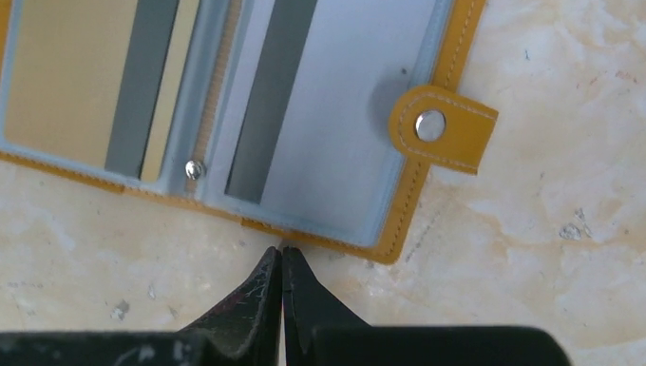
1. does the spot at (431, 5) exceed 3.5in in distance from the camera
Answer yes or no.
yes
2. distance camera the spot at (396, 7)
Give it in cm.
13cm
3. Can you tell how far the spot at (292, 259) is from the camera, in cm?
13cm
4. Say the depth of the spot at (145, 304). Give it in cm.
15cm
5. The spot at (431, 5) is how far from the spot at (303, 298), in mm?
98mm
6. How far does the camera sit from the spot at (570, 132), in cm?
15cm
